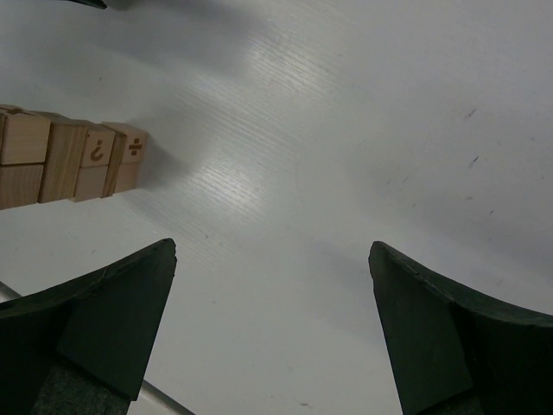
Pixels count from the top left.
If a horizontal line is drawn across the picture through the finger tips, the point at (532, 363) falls below it.
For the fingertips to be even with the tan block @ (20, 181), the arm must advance 2.7 in.
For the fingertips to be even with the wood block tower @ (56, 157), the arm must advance 3.7 in.
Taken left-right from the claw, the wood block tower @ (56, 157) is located 6.1 in left.
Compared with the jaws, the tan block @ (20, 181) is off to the left.
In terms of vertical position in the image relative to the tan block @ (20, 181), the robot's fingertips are further down.
